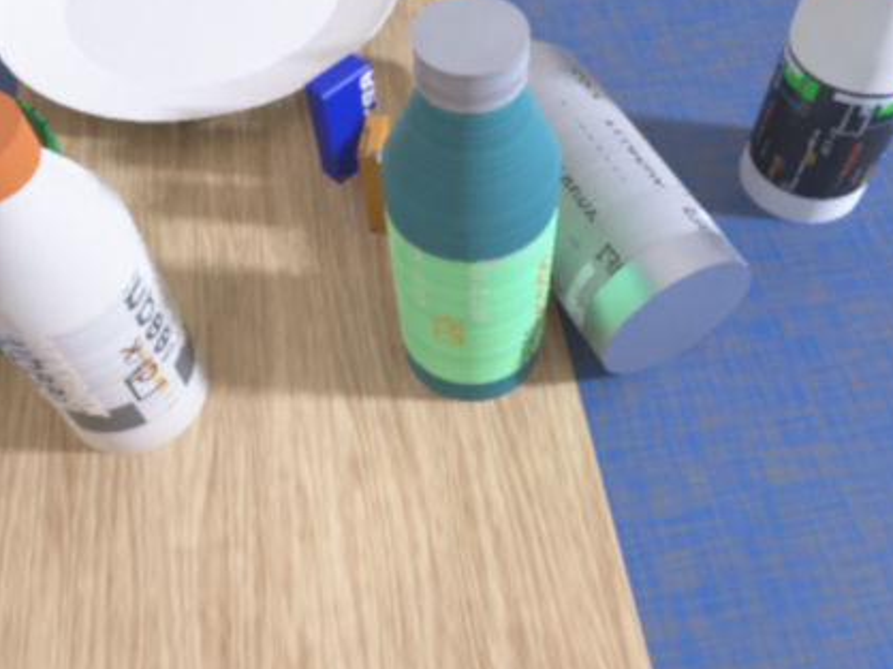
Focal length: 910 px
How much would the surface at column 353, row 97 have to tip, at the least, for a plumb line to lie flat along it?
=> 0 deg
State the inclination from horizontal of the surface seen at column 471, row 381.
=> 90 deg
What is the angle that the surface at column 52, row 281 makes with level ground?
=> 63 deg
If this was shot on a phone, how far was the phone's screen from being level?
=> 31 deg
